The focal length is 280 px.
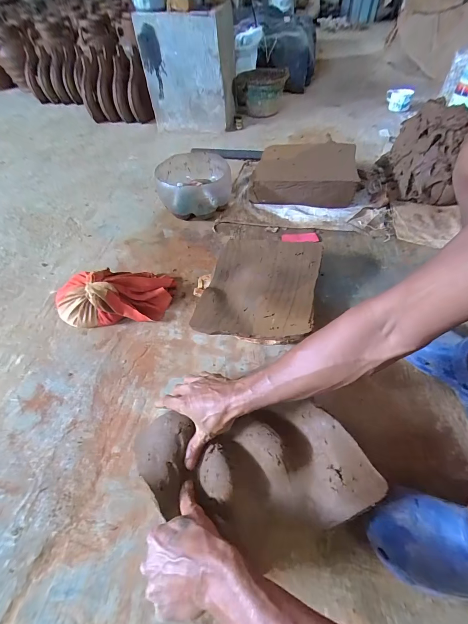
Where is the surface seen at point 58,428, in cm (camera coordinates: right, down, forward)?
(-33.8, 22.3, 53.9)

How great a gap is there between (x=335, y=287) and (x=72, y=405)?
65.4cm

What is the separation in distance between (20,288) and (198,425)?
25.91 inches

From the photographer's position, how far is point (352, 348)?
34.9cm

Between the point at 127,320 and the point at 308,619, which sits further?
the point at 127,320

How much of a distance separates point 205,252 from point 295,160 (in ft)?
1.408

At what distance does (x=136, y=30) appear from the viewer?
1.240 m

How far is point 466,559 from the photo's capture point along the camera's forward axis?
1.147 feet

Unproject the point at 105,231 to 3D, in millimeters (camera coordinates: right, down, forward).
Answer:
(-424, -266, 924)

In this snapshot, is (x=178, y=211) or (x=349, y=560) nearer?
(x=349, y=560)

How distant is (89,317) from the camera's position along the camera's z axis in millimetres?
664

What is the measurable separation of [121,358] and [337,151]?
94.2cm

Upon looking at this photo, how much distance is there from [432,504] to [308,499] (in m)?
0.167

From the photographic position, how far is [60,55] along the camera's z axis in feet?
5.560

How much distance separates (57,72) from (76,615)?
2412 mm

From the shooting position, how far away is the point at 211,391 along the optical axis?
0.454m

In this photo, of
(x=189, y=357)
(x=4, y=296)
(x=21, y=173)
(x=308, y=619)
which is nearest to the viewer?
(x=308, y=619)

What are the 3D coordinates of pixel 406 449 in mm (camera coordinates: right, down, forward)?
(307, 245, 499)

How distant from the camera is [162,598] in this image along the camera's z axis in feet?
1.036

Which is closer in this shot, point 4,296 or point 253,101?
point 4,296

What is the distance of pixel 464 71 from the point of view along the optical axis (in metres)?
1.309

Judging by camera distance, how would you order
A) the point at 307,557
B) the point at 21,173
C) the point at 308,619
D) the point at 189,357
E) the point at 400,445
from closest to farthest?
the point at 308,619
the point at 307,557
the point at 400,445
the point at 189,357
the point at 21,173

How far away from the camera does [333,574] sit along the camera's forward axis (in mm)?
400
